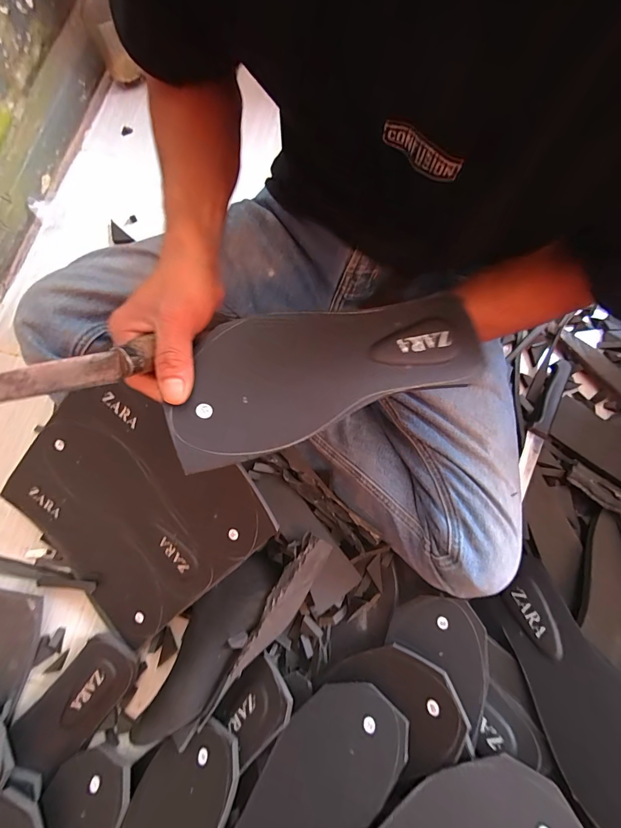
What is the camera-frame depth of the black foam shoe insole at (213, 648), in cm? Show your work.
Edge pixels: (262, 552), (147, 745)
Physical size across the line of sight ≈ 25.0 cm
Size in the image = √((262 - 147)² + (745 - 552)²) = 225 px
Focal length ≈ 350 px
Depth = focal length · physical size / size in the image = 350 · 25.0 / 225 = 38.9 cm
